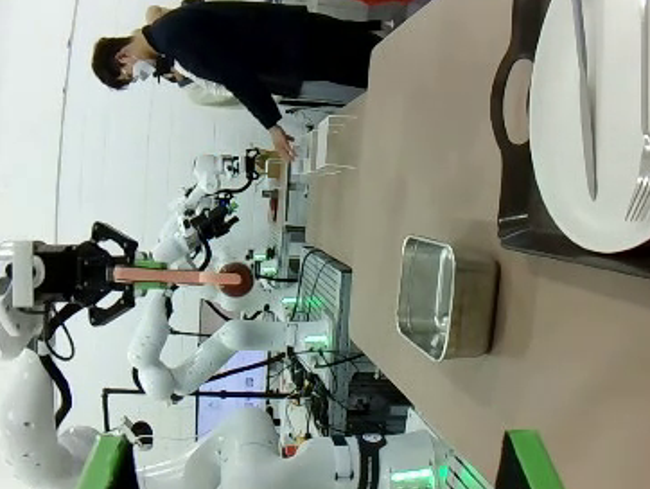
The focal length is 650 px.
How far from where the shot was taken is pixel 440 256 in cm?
73.7

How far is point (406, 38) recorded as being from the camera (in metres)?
1.078

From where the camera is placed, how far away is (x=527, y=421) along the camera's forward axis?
58.4 centimetres

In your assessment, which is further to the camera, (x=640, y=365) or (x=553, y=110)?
(x=553, y=110)

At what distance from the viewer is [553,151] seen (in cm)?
53.8

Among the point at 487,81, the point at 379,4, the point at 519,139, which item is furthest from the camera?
the point at 379,4

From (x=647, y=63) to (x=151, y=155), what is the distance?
4149 mm

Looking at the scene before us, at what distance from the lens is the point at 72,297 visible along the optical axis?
0.789m

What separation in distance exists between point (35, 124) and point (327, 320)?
9.273 feet

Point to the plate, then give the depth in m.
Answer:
[634,76], 0.435 m

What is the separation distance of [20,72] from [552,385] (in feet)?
14.371

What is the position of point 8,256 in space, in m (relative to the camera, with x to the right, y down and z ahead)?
(-0.397, 0.011, 0.751)

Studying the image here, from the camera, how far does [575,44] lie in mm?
506

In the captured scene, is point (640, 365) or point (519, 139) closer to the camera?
point (640, 365)

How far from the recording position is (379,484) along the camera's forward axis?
3.725 ft

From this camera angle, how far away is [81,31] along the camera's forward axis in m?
4.124

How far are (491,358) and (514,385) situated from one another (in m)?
0.060

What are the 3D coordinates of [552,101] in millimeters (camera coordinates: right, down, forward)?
(200, -128, 543)
